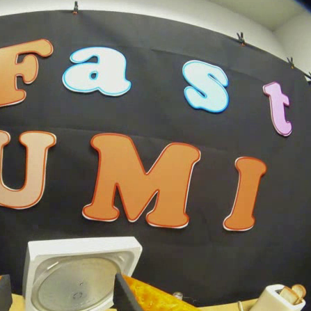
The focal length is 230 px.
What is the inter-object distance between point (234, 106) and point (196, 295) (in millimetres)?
829

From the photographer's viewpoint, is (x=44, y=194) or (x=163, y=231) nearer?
(x=44, y=194)

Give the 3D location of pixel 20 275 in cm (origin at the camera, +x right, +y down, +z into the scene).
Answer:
(-49.8, 54.6, 63.8)

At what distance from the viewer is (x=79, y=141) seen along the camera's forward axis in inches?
26.50

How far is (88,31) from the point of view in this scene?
0.74 meters

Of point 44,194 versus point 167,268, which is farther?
point 167,268

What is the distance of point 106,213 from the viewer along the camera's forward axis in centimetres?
67.2

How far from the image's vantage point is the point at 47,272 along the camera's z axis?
0.29 m

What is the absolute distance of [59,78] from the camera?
2.263ft

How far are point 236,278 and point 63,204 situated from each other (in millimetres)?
806

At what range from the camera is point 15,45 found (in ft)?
2.19

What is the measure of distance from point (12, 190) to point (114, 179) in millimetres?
360

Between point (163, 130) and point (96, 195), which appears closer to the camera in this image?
point (96, 195)

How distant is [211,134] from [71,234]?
2.063 feet

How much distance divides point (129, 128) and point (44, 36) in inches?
21.42

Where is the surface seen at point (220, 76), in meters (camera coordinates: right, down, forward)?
(0.290, -0.352, 0.826)

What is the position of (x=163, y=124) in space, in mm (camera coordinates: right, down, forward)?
(30, -117, 744)

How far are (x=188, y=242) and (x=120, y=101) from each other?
0.59 meters

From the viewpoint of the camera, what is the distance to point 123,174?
27.01 inches

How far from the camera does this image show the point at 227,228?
78.1cm

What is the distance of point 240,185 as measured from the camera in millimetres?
800
